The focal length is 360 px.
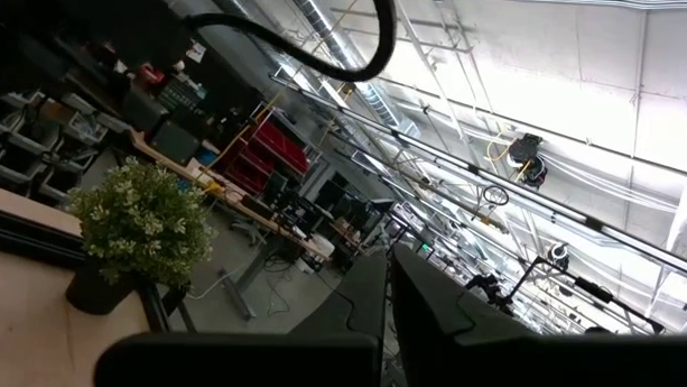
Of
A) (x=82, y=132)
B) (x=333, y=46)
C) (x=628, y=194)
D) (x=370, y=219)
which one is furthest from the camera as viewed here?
(x=370, y=219)

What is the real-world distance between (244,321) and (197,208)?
95.53 inches

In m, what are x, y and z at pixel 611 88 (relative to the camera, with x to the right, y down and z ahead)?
(2.007, -0.789, 2.641)

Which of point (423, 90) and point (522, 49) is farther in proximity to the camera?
point (423, 90)

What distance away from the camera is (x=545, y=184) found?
4142 millimetres

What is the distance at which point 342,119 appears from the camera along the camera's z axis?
5.22 meters

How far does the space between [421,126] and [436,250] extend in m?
1.76

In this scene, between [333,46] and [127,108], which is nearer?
[127,108]

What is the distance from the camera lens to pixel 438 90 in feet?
12.90

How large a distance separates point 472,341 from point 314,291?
15.253 ft

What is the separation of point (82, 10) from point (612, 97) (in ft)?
11.20

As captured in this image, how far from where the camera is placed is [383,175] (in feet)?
17.12

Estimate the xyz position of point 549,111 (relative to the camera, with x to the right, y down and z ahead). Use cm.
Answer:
(191.4, -75.8, 328.9)

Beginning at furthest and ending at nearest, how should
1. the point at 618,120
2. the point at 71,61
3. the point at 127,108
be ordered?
the point at 618,120 → the point at 127,108 → the point at 71,61

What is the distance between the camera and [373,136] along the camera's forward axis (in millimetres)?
5269

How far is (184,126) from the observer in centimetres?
213.5

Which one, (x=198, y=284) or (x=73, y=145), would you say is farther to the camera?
(x=198, y=284)

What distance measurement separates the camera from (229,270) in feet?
10.66

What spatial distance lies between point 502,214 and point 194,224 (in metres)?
4.88

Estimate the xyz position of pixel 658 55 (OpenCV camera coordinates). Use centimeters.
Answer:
(200.4, -87.7, 224.0)

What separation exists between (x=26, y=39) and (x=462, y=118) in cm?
449.9

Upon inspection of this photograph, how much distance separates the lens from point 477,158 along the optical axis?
15.034 ft

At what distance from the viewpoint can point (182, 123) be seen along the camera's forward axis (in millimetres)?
2141
